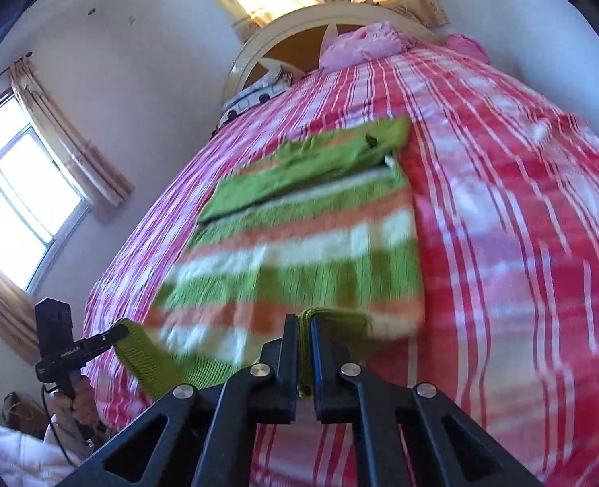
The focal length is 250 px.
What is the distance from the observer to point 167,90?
1.844 meters

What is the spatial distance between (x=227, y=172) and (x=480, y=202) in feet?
2.049

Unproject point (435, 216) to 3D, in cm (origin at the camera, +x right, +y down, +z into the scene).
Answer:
(12.6, -2.7, 20.7)

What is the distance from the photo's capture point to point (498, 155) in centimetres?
21.4

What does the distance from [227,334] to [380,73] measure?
3.119 feet

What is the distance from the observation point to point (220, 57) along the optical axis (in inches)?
61.99

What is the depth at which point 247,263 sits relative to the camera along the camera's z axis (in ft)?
1.012

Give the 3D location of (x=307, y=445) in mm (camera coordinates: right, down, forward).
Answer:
(6, 149, 139)

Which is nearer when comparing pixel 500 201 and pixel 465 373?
pixel 465 373

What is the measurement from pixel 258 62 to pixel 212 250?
1841 mm

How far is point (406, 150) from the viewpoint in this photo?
32.1 centimetres

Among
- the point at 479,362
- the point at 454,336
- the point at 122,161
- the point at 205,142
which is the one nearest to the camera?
the point at 479,362

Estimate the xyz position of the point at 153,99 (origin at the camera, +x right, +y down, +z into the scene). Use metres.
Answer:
(-1.424, -1.430, 1.811)

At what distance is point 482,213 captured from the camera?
17.7 centimetres

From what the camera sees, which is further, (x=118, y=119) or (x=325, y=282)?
(x=118, y=119)

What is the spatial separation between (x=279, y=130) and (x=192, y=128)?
1936 mm

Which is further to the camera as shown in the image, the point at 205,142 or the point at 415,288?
the point at 205,142

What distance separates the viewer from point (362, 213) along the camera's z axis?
265mm

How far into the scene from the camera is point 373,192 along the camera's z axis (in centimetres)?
27.7

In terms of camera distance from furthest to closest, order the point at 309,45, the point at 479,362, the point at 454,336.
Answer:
the point at 309,45, the point at 454,336, the point at 479,362

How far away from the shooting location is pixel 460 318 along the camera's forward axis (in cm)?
14.5

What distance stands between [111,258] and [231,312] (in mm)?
1809

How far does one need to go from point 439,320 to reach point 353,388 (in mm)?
124
